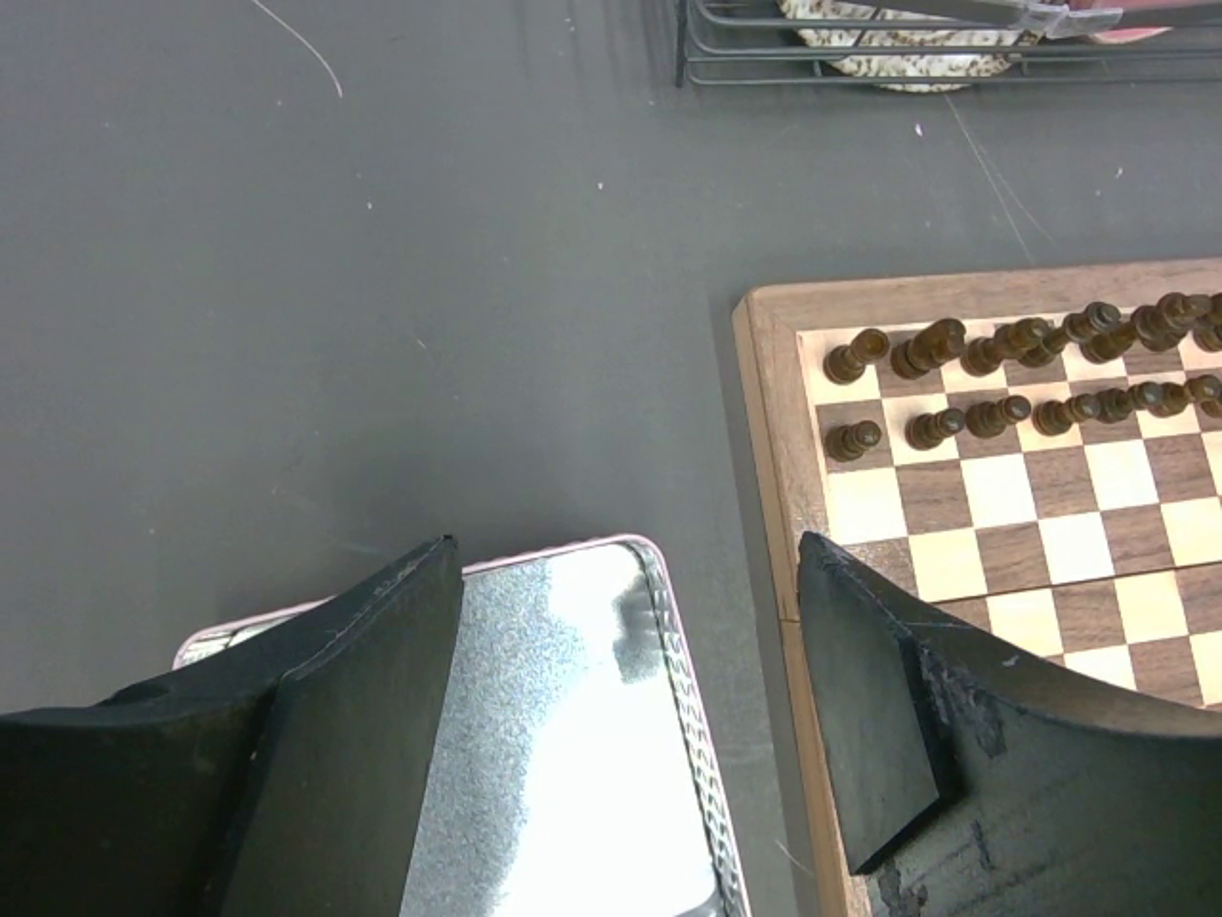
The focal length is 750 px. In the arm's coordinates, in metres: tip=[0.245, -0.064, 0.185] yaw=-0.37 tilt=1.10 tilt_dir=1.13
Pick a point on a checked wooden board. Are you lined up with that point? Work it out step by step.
Checked wooden board: pixel (1075, 543)
Where the gripper would land if lowered vertically: (573, 595)
Error right in the image ≈ 0.216 m
Error up in the image ≈ 0.023 m
Image right, in the arm's axes = (cos(yaw), sin(yaw)) = (cos(-0.37), sin(-0.37)) = (0.932, -0.362)
Image up, in the arm's axes = (-sin(yaw), cos(yaw)) = (0.362, 0.932)
Move = error right × image right + error up × image up = 0.216 × (0.932, -0.362) + 0.023 × (0.362, 0.932) = (0.210, -0.057) m
Target = tip + move = (0.245, -0.064) + (0.210, -0.057) = (0.455, -0.121) m
Distance to move = √(0.210² + (-0.057)²) = 0.218 m
Lined up (within 0.02 m)? 0.218 ≥ 0.02, so no
